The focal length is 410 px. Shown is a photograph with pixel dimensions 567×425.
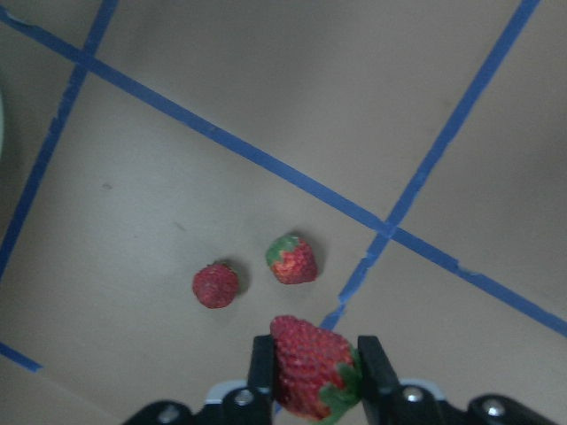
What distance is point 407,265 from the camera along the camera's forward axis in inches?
11.31

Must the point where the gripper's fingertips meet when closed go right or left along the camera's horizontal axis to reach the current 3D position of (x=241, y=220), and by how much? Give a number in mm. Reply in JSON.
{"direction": "left", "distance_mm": 43}

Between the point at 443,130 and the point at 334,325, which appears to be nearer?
the point at 443,130

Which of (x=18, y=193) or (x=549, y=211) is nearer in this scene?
(x=549, y=211)

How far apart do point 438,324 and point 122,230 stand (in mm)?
237

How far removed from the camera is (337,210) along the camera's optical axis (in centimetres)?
28.4

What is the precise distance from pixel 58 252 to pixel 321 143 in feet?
0.688

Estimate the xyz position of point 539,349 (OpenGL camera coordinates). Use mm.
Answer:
(181, -96, -290)

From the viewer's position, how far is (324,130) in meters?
0.275

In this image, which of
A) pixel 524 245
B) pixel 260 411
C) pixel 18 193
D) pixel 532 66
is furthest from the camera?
pixel 18 193

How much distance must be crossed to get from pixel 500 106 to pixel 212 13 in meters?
0.197

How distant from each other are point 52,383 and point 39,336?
0.041 metres

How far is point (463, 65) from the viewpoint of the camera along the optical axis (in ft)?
0.858

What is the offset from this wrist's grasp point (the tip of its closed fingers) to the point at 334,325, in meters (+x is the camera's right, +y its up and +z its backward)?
(0.024, -0.024, -0.139)

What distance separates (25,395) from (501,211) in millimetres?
389

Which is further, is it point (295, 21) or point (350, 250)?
point (350, 250)

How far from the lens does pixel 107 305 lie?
310 millimetres

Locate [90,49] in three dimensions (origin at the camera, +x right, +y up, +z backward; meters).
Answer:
(-0.131, 0.112, -0.278)

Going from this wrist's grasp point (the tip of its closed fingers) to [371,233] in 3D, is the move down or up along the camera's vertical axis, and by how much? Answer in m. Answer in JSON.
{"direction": "up", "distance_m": 0.044}

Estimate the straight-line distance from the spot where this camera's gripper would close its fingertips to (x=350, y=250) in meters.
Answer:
0.136

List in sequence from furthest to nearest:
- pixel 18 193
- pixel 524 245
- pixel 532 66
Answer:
1. pixel 18 193
2. pixel 524 245
3. pixel 532 66

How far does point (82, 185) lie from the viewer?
0.295 m

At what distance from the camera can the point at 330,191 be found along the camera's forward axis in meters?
0.282

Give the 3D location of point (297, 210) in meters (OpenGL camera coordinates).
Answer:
(0.009, 0.003, -0.286)

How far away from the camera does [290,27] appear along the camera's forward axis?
26.6 centimetres

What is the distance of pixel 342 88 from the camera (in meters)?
0.270

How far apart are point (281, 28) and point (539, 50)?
0.535 ft
